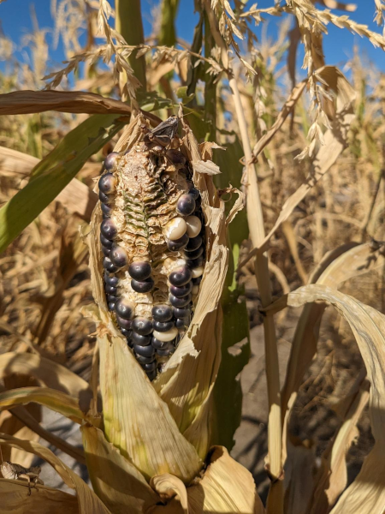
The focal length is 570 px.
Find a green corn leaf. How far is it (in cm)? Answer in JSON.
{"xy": [230, 313], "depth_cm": 39.2}
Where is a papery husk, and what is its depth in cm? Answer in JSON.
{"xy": [133, 385], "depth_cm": 28.2}
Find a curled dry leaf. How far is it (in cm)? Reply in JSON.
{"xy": [325, 150], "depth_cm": 36.0}
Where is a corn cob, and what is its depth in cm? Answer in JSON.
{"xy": [152, 242], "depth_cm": 28.5}
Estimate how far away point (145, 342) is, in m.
0.297
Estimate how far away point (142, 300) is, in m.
0.298
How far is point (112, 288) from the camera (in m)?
0.302
